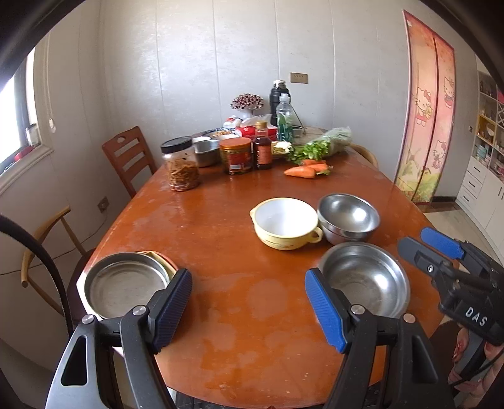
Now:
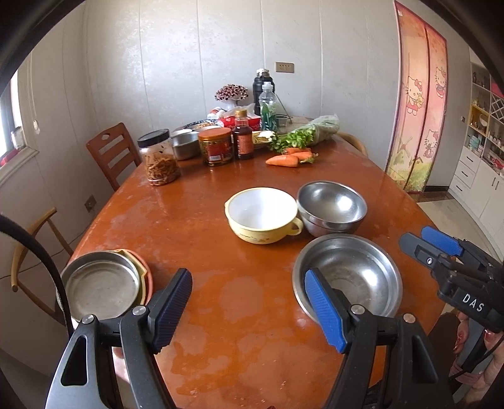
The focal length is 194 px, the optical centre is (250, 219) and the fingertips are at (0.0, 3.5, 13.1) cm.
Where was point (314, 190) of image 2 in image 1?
[332, 201]
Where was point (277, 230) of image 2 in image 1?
[300, 238]
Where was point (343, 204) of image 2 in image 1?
[358, 215]
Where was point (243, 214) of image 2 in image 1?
[268, 222]
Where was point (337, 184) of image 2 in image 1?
[352, 196]
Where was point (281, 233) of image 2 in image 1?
[303, 241]
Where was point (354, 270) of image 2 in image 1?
[367, 275]
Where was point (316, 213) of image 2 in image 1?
[334, 223]
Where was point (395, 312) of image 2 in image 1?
[401, 314]
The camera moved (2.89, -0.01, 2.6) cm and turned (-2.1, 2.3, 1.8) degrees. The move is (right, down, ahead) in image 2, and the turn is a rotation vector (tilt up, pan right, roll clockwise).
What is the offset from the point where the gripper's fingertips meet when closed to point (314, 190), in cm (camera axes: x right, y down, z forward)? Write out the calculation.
In image 1: (332, 201)
Lens distortion: small
With the camera's turn undone = (332, 201) rotated by (2.1, -2.3, -1.8) degrees = (323, 192)
Shift in x = 323 - 314 = 9 px, too small to triangulate
Estimated depth ≈ 32.5 cm
Right of the camera ≈ 11.3 cm
Down from the camera ≈ -5.1 cm
Offset = (right, down, depth) - fingertips = (11.3, -5.1, 32.5) - (0.0, 3.5, 13.1) = (11.3, -8.6, 19.4) cm
Is that point where the fingertips would close? no
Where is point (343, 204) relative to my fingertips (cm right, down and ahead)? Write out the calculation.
In image 1: (358, 215)
Lens distortion: too large to triangulate
Estimated depth ≈ 31.2 cm
Right of the camera ≈ 16.4 cm
Down from the camera ≈ -2.6 cm
Offset = (right, down, depth) - fingertips = (16.4, -2.6, 31.2) - (0.0, 3.5, 13.1) = (16.4, -6.1, 18.1) cm
Is that point where the fingertips would close? no
